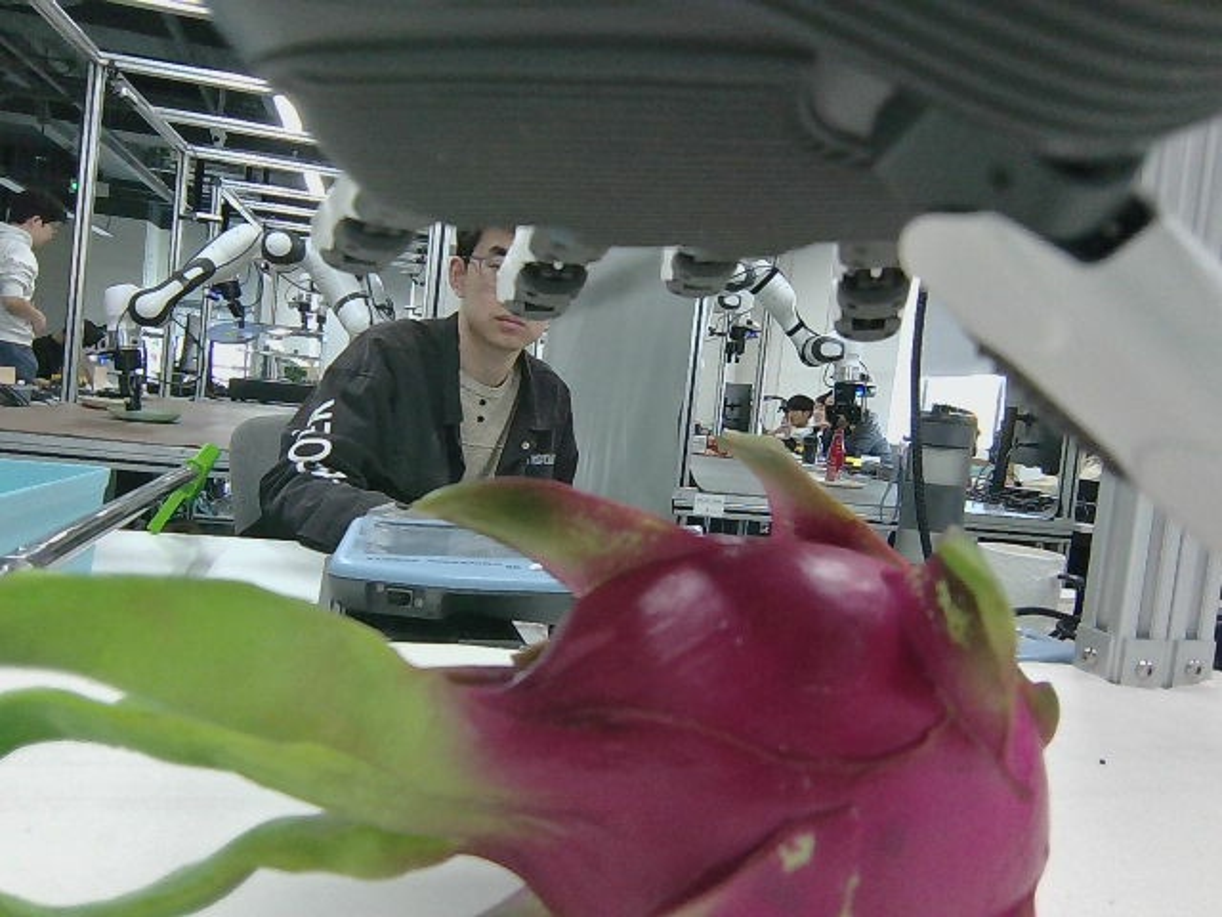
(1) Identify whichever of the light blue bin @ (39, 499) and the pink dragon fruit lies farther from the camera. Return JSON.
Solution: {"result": "light blue bin"}
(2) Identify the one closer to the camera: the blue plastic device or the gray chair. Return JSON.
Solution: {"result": "blue plastic device"}
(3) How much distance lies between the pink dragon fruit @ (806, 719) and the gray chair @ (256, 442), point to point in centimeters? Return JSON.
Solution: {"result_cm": 132.9}
